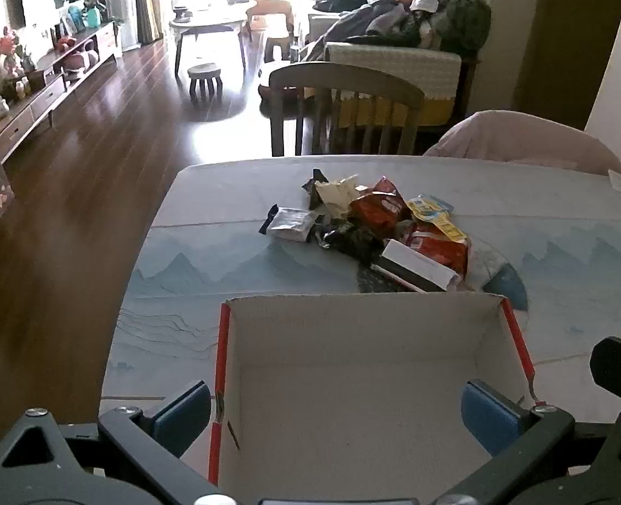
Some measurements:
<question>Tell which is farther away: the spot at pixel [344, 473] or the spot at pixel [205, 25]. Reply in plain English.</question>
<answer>Comparing the spot at pixel [344, 473] with the spot at pixel [205, 25], the object at greater depth is the spot at pixel [205, 25].</answer>
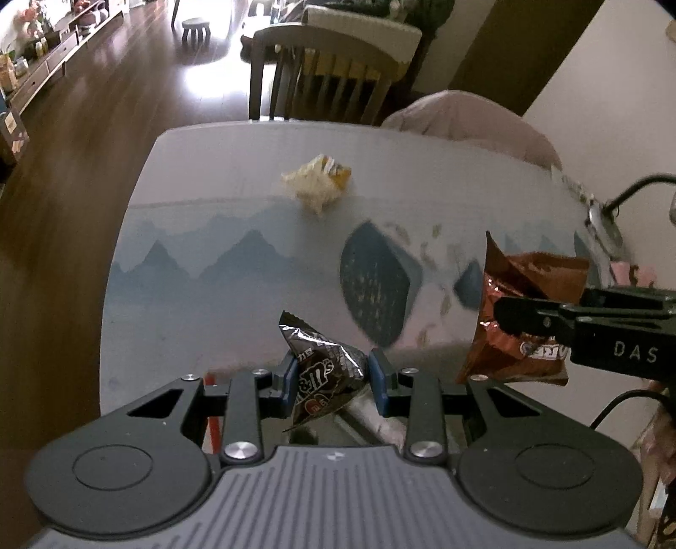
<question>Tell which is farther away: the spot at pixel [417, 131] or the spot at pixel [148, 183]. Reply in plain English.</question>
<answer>Comparing the spot at pixel [417, 131] with the spot at pixel [148, 183], the object at greater depth is the spot at pixel [417, 131].</answer>
